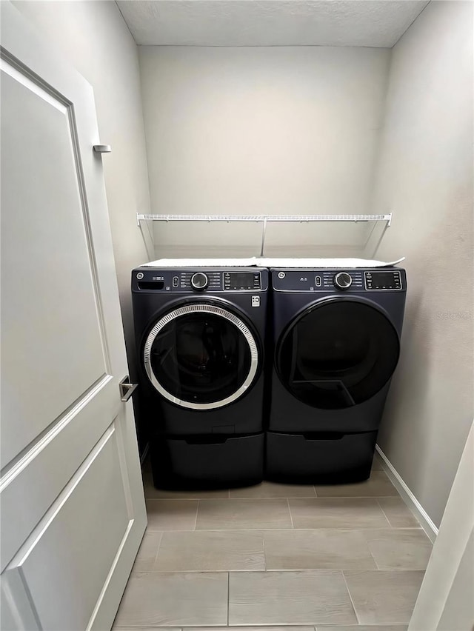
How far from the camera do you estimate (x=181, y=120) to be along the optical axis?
5.73 ft

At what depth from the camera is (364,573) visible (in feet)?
3.88

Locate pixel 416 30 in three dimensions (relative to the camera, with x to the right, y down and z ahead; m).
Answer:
(0.90, -1.43, 1.43)

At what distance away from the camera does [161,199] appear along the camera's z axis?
6.18 feet

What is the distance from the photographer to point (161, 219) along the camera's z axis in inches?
68.2

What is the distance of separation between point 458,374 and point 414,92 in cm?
140

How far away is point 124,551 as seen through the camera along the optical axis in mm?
1100

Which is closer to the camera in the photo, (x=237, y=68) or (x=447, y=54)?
(x=447, y=54)

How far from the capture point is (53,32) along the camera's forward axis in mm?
928

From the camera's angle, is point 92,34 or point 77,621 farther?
point 92,34

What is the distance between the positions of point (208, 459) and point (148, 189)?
165 centimetres

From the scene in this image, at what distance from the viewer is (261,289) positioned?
1.28 m

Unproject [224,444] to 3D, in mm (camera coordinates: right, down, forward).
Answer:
(-66, 663, 1468)

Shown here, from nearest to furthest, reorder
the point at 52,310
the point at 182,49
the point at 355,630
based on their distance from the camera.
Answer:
the point at 52,310, the point at 355,630, the point at 182,49

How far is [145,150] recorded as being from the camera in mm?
1786

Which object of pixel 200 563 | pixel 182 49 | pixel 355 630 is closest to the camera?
pixel 355 630

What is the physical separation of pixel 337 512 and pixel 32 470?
4.66 feet

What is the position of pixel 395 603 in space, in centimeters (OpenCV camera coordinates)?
(60, 110, 109)

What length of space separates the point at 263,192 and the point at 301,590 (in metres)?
2.03

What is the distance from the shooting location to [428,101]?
1345mm

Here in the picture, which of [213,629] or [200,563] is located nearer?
[213,629]

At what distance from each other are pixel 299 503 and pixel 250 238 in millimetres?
1592

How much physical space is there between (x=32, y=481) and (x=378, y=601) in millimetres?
1318
